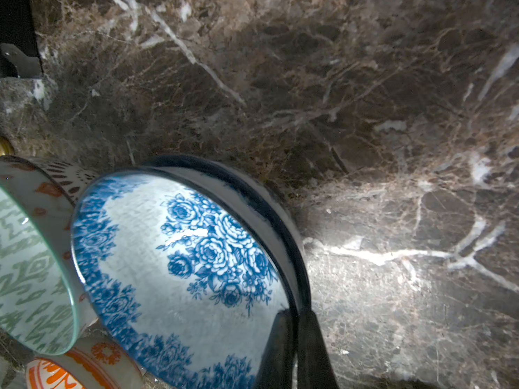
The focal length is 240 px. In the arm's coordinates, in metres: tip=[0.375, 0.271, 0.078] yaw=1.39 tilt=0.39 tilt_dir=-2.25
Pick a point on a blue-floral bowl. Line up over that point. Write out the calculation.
Blue-floral bowl: pixel (190, 294)
Spot straight below the gripper: (327, 242)
Gap right in the picture ≈ -0.078 m
Gap up in the picture ≈ -0.030 m
Picture right, in the arm's axes = (cos(yaw), sin(yaw)) = (cos(1.39), sin(1.39)) = (0.180, 0.984)
Picture up, in the arm's axes = (-sin(yaw), cos(yaw)) = (-0.984, 0.180)
Move = gap right × picture right + gap up × picture up = -0.078 × (0.180, 0.984) + (-0.030) × (-0.984, 0.180) = (0.015, -0.082) m
Goal = tip + move = (0.375, 0.271) + (0.015, -0.082) = (0.390, 0.189) m
Distance to move = √(0.015² + (-0.082)²) = 0.083 m
Lined up before the move (within 0.02 m)? 0.083 ≥ 0.02, so no
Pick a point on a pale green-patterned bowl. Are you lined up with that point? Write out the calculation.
Pale green-patterned bowl: pixel (18, 269)
Spot straight below the gripper: (327, 242)
Gap right in the picture ≈ -0.212 m
Gap up in the picture ≈ -0.029 m
Picture right, in the arm's axes = (cos(yaw), sin(yaw)) = (cos(1.39), sin(1.39)) = (0.180, 0.984)
Picture up, in the arm's axes = (-sin(yaw), cos(yaw)) = (-0.984, 0.180)
Move = gap right × picture right + gap up × picture up = -0.212 × (0.180, 0.984) + (-0.029) × (-0.984, 0.180) = (-0.010, -0.214) m
Goal = tip + move = (0.375, 0.271) + (-0.010, -0.214) = (0.365, 0.057) m
Distance to move = √((-0.010)² + (-0.214)²) = 0.214 m
Lined up (within 0.02 m)? 0.214 ≥ 0.02, so no
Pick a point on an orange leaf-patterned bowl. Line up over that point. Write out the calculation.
Orange leaf-patterned bowl: pixel (97, 366)
Spot straight below the gripper: (327, 242)
Gap right in the picture ≈ -0.185 m
Gap up in the picture ≈ -0.123 m
Picture right, in the arm's axes = (cos(yaw), sin(yaw)) = (cos(1.39), sin(1.39)) = (0.180, 0.984)
Picture up, in the arm's axes = (-sin(yaw), cos(yaw)) = (-0.984, 0.180)
Move = gap right × picture right + gap up × picture up = -0.185 × (0.180, 0.984) + (-0.123) × (-0.984, 0.180) = (0.088, -0.204) m
Goal = tip + move = (0.375, 0.271) + (0.088, -0.204) = (0.463, 0.067) m
Distance to move = √(0.088² + (-0.204)²) = 0.222 m
Lined up before the move (within 0.02 m)? 0.222 ≥ 0.02, so no
